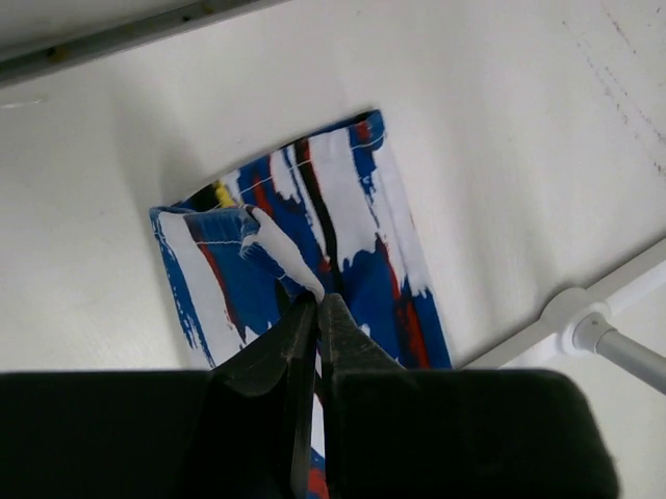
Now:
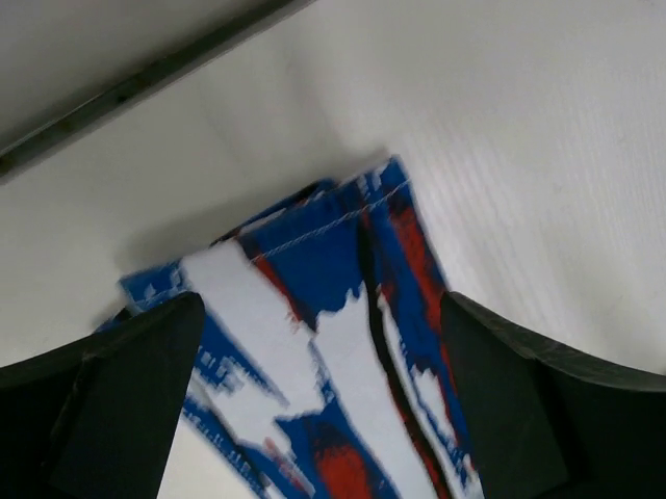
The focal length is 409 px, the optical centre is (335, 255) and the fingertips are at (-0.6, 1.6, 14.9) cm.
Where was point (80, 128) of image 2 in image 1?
[143, 35]
